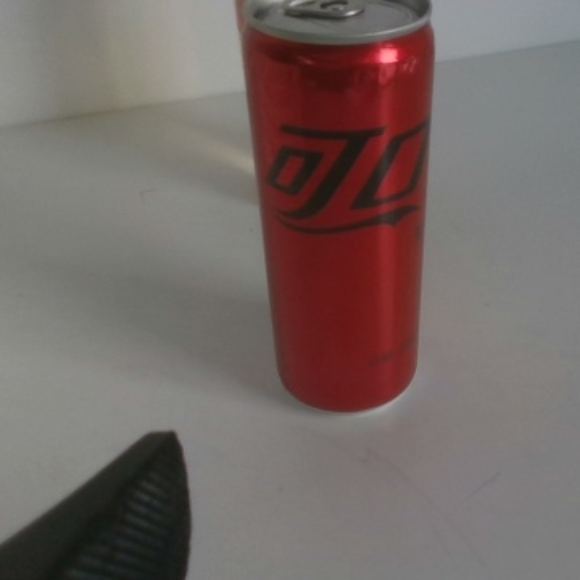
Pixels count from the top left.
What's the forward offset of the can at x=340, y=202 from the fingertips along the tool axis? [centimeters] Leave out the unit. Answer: 11.0
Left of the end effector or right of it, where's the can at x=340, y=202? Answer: left
